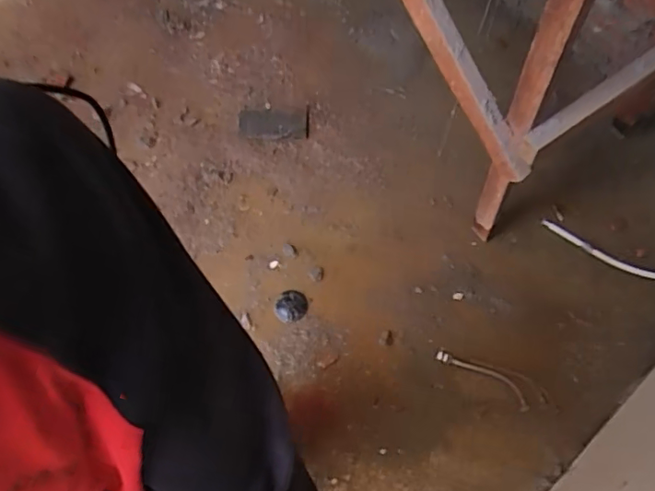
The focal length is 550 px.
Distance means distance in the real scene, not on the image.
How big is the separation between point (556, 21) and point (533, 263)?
707mm

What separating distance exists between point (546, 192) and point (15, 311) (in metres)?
1.46

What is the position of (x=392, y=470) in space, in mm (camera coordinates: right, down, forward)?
(150, 513, 1246)

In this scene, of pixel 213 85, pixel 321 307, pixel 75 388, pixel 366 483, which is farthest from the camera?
pixel 213 85

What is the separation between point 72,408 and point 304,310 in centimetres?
114.6

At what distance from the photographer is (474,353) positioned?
132.7 cm

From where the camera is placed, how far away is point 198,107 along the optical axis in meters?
1.53

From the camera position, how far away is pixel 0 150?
18.6 centimetres

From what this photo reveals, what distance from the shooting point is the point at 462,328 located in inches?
52.94

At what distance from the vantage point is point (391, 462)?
4.106 feet

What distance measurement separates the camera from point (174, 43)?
160.7cm

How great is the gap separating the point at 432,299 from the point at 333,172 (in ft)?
1.41

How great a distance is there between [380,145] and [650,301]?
2.732 ft

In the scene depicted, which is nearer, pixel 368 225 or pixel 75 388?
pixel 75 388

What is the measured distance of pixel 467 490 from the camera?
1.22m

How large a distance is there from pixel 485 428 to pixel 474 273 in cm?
37.6

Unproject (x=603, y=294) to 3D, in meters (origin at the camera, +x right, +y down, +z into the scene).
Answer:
(0.698, 0.123, 1.378)

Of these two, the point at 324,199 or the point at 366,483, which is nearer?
the point at 366,483

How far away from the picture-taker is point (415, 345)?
52.68 inches

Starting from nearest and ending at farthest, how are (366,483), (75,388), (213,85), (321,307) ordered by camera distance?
1. (75,388)
2. (366,483)
3. (321,307)
4. (213,85)

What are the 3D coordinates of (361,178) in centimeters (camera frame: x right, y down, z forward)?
(9.1, -18.0, 145.7)

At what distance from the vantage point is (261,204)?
146.4 centimetres

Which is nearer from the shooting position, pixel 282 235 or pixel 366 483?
pixel 366 483
